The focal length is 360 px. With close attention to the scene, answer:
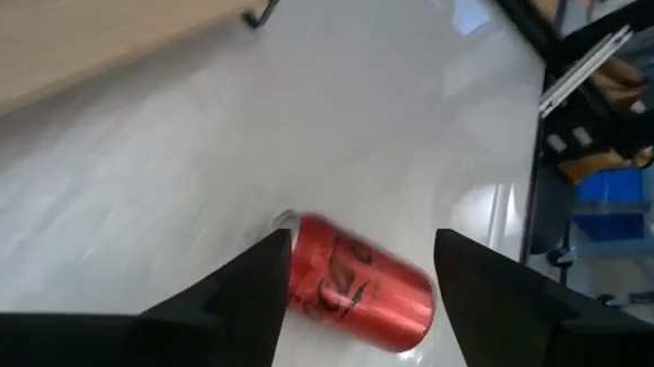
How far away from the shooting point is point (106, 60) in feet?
0.600

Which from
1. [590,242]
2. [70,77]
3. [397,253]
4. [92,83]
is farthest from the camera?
[590,242]

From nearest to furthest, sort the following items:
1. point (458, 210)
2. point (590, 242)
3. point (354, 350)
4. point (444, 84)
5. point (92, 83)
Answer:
point (92, 83) < point (354, 350) < point (458, 210) < point (444, 84) < point (590, 242)

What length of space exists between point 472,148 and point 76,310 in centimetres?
40.3

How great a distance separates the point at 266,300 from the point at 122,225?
0.172 m

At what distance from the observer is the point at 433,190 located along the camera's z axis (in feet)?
1.223

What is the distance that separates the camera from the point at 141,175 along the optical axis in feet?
0.727

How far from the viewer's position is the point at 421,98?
39.6cm

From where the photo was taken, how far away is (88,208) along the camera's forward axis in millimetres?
202

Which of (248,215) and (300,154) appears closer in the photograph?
(248,215)

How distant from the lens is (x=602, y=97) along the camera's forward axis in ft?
2.128

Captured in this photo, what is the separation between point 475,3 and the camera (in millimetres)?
512

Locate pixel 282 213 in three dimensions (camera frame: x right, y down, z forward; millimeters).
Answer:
(-33, 22, 268)

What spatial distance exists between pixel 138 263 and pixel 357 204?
174 millimetres

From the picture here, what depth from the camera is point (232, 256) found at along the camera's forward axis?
243 millimetres

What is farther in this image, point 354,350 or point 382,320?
point 354,350

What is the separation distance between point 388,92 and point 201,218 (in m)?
0.228

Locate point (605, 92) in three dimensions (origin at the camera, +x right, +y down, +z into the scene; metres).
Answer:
(0.506, -0.167, 0.661)

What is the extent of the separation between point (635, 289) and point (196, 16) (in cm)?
261.2

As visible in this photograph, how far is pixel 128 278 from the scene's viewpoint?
206mm

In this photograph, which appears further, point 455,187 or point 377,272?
point 455,187

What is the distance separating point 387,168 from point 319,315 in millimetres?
171

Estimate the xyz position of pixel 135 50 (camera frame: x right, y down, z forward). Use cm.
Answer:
(-10.4, -7.2, 19.3)
